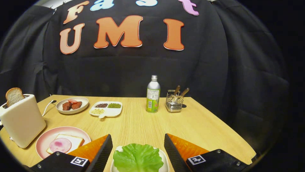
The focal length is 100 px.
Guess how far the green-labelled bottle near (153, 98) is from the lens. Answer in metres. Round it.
0.51 metres
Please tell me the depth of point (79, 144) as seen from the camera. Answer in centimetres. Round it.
21 centimetres
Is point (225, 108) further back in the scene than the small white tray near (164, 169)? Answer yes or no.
Yes
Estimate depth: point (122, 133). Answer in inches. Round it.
13 inches
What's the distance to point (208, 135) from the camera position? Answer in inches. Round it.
13 inches
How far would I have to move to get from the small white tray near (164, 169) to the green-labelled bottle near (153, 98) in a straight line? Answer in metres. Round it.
0.37 metres
